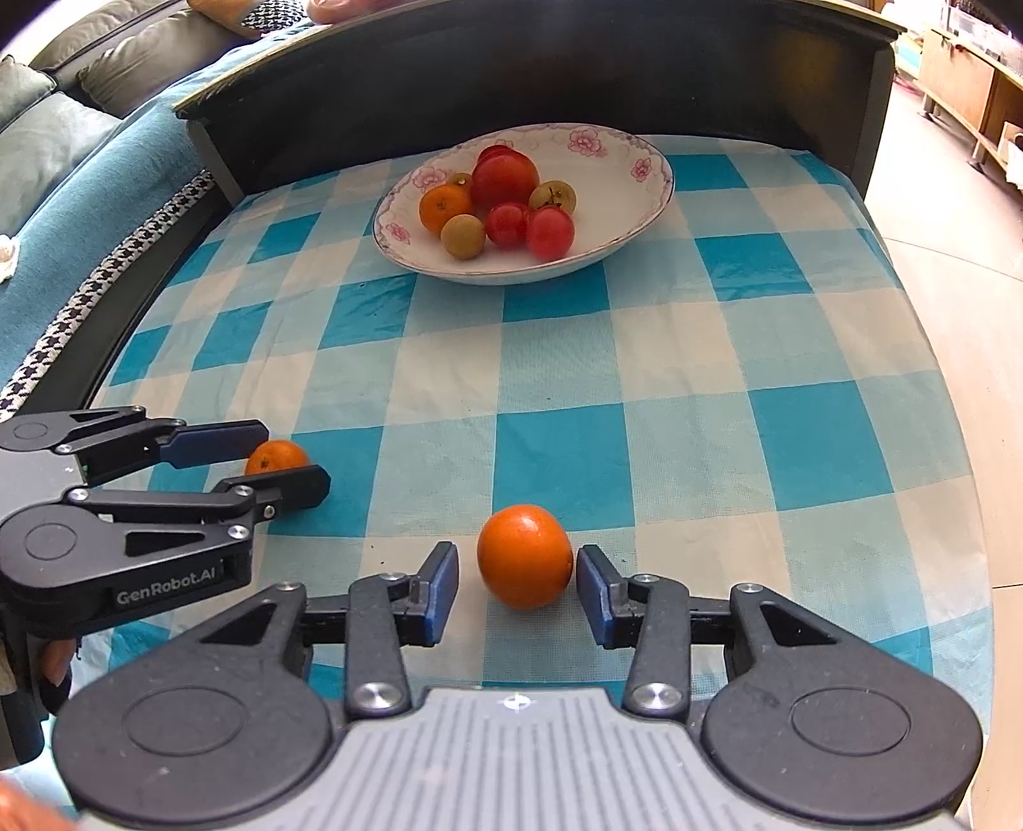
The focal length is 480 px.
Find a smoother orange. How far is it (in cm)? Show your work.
Position in the image: (525, 566)
Opposite edges: (504, 509), (545, 605)
Apparent size = sqrt((545 - 504)**2 + (605 - 509)**2) = 104 px
True size ~ 3.1 cm
Distance from the camera = focal length * true size / apparent size = 480 * 3.1 / 104 = 14.3 cm
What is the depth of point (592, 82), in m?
0.28
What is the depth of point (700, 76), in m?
0.25
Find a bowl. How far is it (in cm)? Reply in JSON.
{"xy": [614, 192], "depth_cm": 26.3}
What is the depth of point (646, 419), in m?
0.19
